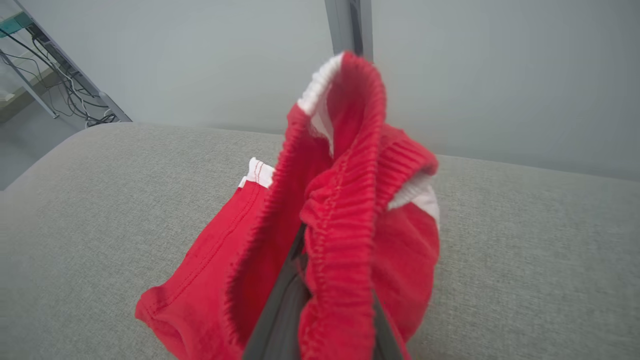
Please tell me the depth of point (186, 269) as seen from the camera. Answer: approximately 19 cm
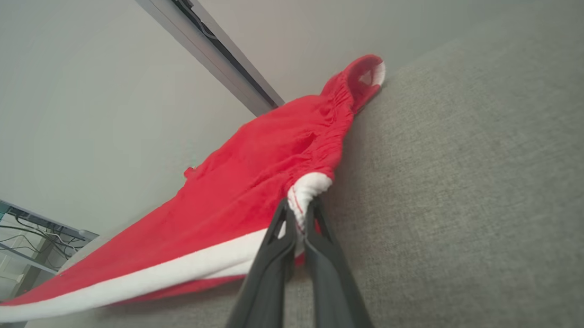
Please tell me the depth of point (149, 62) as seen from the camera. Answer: approximately 49 cm
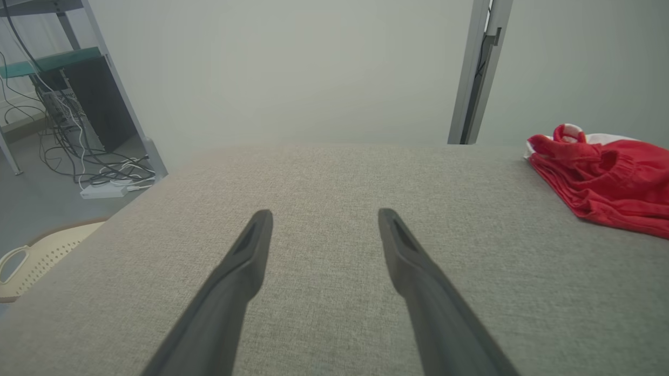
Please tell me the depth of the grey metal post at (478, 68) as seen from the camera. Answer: approximately 59 cm
